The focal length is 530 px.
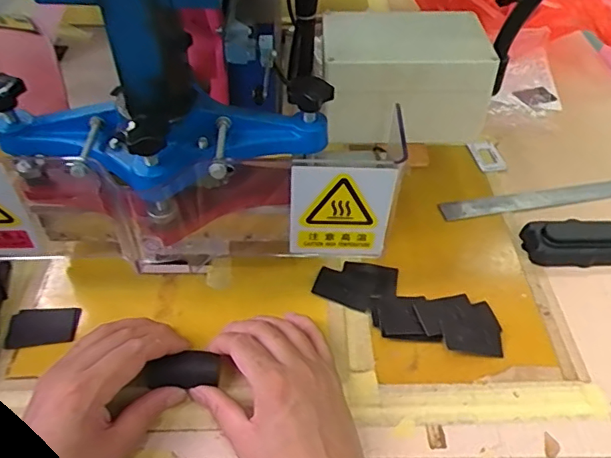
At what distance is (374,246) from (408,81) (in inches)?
6.09

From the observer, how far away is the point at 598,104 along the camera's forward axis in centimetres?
73.9

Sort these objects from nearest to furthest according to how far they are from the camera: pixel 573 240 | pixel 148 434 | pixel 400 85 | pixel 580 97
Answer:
pixel 148 434 < pixel 400 85 < pixel 573 240 < pixel 580 97

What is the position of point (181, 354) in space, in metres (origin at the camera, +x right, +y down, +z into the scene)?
(-0.101, 0.103, 0.438)

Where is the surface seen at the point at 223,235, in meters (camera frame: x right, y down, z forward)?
(-0.080, 0.006, 0.518)

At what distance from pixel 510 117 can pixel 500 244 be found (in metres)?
0.237

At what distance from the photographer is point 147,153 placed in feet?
1.241

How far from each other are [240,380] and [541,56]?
670 millimetres

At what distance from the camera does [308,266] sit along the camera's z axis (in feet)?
1.720

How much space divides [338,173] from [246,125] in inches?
3.64

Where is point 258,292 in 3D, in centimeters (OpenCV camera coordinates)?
(-4.4, 5.9, 49.8)

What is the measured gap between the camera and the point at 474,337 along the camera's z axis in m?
0.481

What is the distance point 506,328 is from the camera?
19.30 inches

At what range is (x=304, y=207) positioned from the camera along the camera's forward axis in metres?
0.422

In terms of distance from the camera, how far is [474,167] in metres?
0.638

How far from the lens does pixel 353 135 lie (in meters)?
0.514

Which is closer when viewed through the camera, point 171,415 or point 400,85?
point 171,415

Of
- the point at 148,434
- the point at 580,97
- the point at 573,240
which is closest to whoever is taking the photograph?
the point at 148,434

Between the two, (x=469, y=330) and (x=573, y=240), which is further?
(x=573, y=240)

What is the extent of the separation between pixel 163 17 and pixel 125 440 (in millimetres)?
322

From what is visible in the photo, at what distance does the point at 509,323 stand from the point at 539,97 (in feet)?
1.298

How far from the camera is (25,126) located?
424mm

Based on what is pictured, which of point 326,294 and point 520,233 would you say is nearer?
point 326,294
